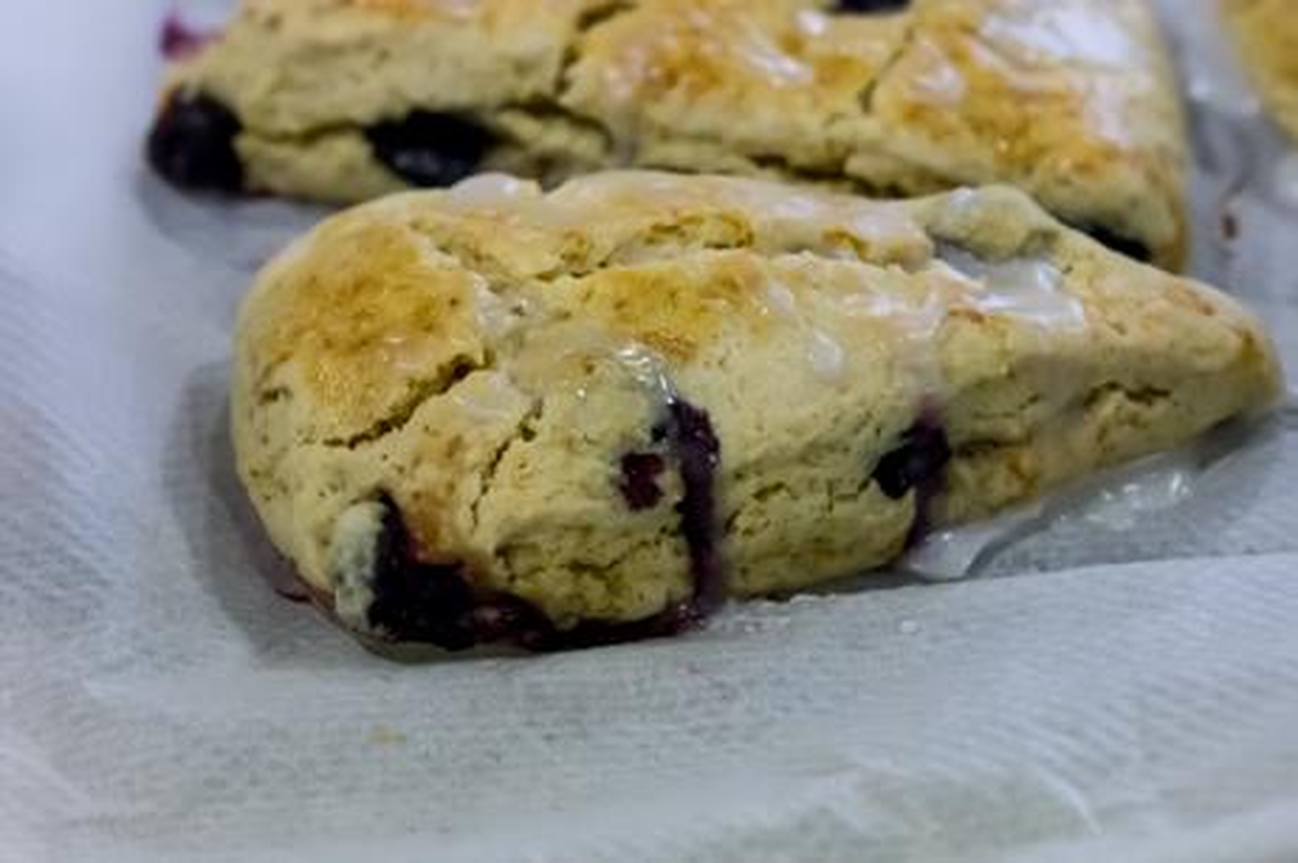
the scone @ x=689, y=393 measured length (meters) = 0.110
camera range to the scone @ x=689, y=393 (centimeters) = 32.7
